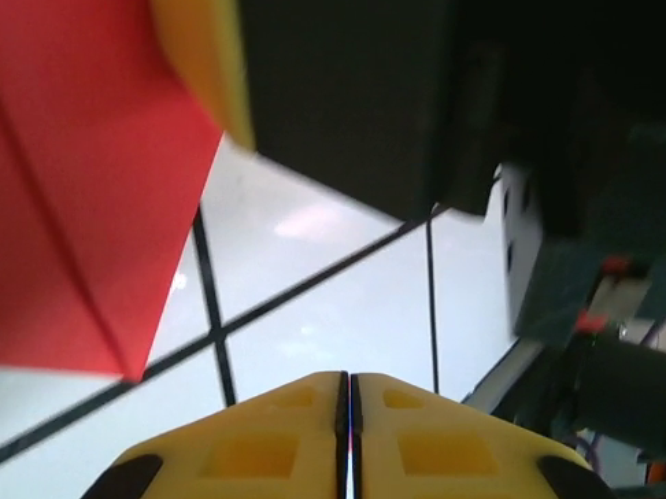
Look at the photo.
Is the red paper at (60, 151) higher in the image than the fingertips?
Yes.
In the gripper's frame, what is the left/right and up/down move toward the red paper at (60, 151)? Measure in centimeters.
Go 5.7 cm to the left and 3.4 cm up.
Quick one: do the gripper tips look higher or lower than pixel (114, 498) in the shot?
In the shot, the gripper tips appear higher than pixel (114, 498).
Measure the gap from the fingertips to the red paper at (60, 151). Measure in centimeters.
It's 7.3 cm.
